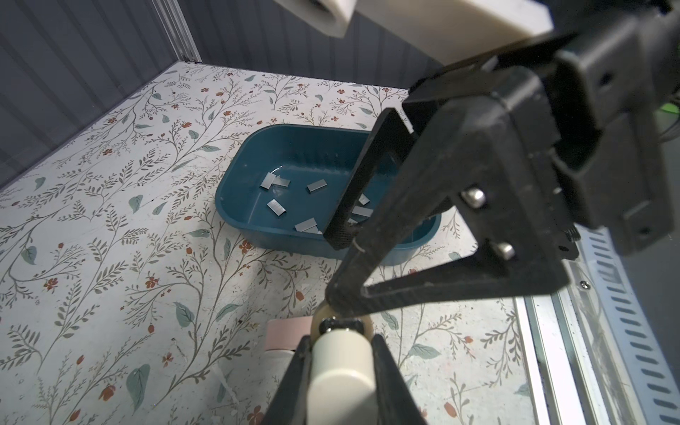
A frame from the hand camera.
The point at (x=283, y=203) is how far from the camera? 33.1 cm.
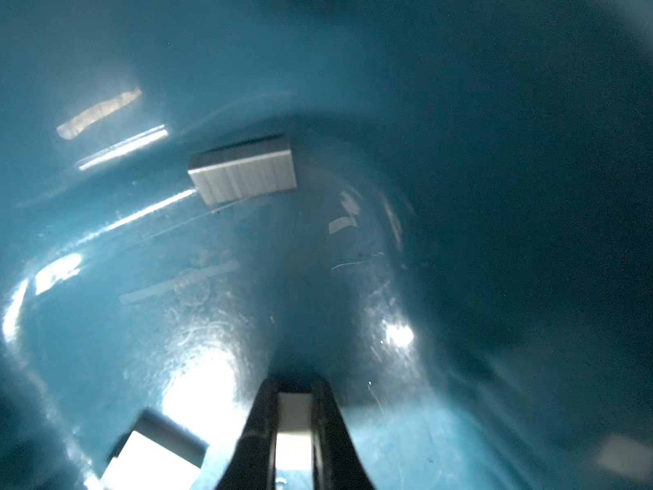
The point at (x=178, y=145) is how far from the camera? 6.5 cm.
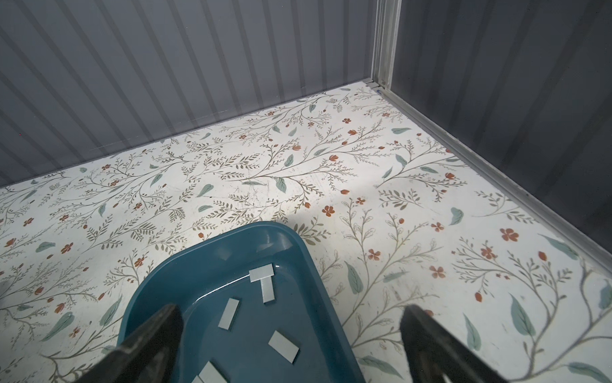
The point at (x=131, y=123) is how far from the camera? 49.7 cm.
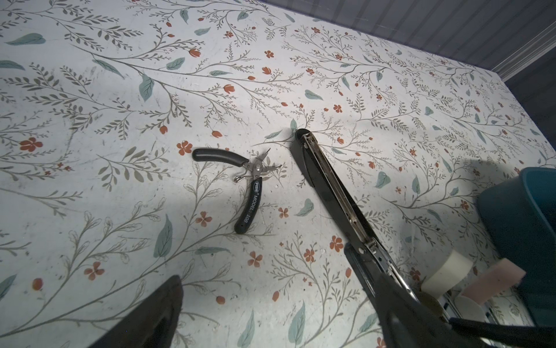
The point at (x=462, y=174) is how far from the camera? 33.6 cm.
